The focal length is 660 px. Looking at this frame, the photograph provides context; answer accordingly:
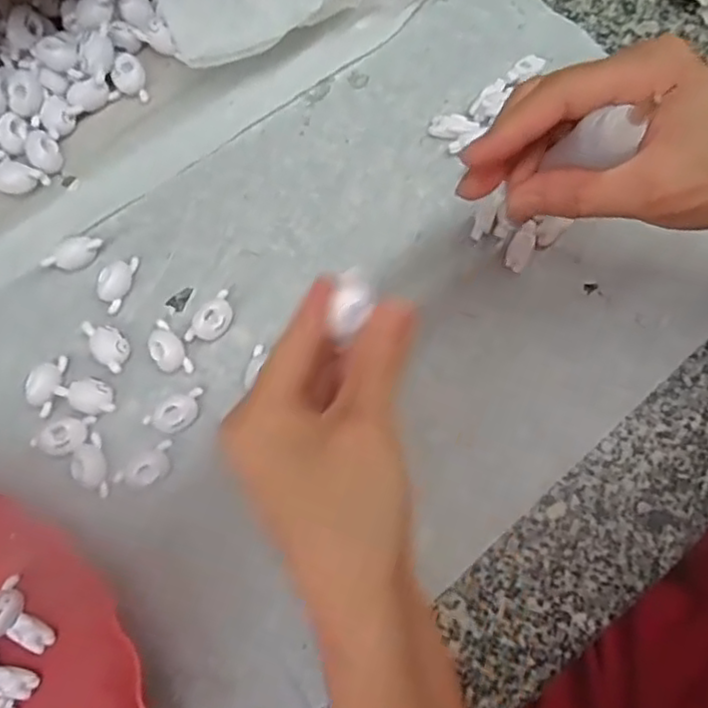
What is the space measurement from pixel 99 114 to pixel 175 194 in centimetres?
6.5

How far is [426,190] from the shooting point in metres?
0.387

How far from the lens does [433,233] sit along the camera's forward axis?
379 millimetres

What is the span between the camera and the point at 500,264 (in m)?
0.372

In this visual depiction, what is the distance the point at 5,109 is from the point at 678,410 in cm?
40.7

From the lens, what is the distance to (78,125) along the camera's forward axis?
1.272 ft

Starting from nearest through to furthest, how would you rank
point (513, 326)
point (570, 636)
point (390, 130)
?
point (570, 636) < point (513, 326) < point (390, 130)

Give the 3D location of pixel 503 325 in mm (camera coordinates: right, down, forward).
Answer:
(82, -16, 362)

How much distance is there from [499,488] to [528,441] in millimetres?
29

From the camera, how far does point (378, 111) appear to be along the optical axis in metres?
0.402

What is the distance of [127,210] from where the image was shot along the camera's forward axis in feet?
1.286

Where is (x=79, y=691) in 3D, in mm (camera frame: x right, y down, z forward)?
(-137, 168, 328)

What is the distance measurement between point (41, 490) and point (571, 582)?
277 millimetres

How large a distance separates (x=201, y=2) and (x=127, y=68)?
5.7cm

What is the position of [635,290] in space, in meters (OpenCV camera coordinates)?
(0.157, -0.035, 0.367)

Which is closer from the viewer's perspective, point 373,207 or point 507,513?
point 507,513

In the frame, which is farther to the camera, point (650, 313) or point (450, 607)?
point (650, 313)

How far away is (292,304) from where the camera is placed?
1.227 feet

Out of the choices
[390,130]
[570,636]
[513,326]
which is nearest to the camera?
[570,636]

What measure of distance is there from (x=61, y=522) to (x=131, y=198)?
0.619 feet

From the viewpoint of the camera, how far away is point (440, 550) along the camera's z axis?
33.5cm

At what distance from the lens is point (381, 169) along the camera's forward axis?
1.283 feet

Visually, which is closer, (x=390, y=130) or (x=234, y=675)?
(x=234, y=675)
